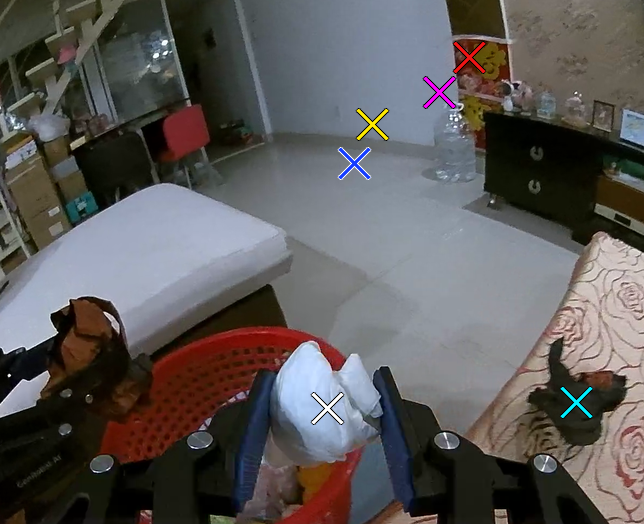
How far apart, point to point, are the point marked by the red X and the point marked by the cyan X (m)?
Best guess: 1.85 metres.
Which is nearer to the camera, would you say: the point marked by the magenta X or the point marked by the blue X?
Closer: the point marked by the magenta X
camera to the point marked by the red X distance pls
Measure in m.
Depth: 1.43 metres.
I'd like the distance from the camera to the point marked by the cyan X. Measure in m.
That's 0.17 metres.
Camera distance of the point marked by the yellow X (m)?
Looks like 2.35 metres.
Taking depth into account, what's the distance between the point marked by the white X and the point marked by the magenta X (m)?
roughly 2.10 metres
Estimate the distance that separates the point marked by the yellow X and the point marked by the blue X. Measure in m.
Around 0.40 metres, point to point.
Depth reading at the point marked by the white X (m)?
The point marked by the white X sits about 0.09 metres away.
